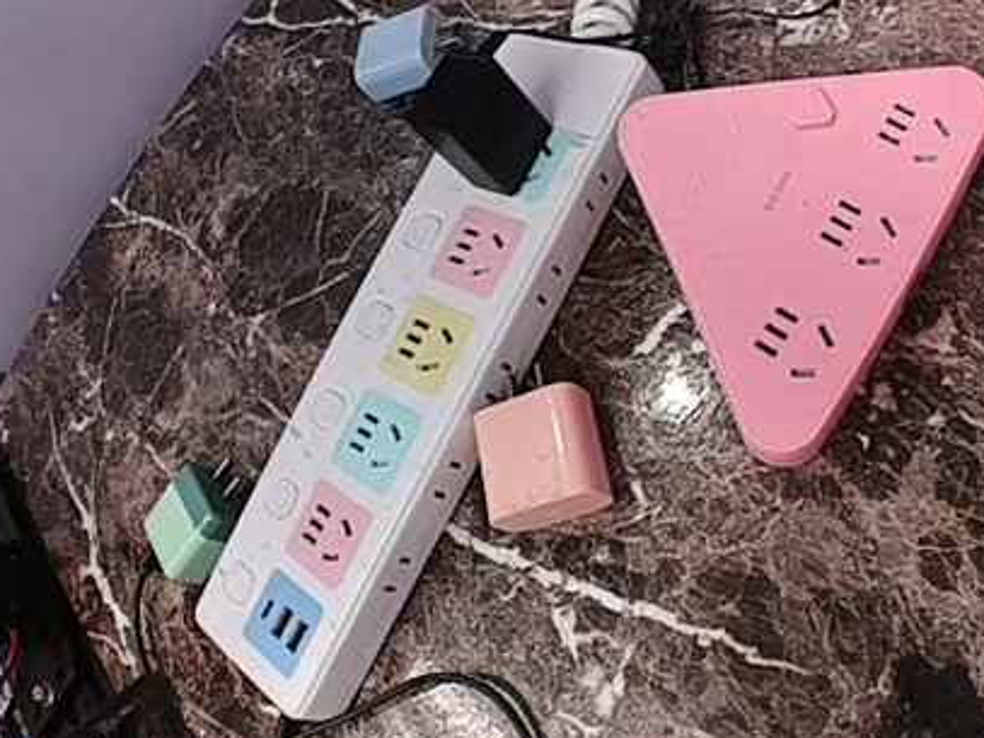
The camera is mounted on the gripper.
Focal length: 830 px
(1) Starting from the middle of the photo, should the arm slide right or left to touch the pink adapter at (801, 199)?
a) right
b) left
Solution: a
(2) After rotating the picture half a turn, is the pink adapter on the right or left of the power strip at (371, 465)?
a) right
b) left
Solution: b
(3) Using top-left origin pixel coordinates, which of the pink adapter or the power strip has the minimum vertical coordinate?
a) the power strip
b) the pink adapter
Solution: b
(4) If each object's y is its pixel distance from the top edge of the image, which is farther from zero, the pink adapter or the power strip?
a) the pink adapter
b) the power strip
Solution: b
